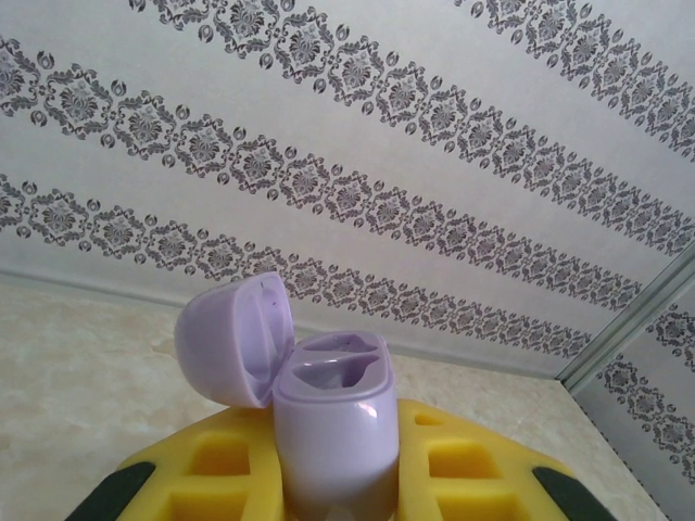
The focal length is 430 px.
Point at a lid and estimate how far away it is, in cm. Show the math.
Location: (235, 330)
Edges: (225, 285), (247, 406)
Span in pixels = √((247 − 225)² + (406 − 285)²) = 123 px
Real span ≈ 2.0 cm
Depth = focal length × real span ÷ span in pixels = 430 × 2.0 ÷ 123 = 7.0 cm
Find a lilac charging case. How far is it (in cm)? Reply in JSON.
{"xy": [317, 396], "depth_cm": 6.3}
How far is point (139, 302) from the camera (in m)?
0.522
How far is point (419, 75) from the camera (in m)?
0.466
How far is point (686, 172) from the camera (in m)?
0.642
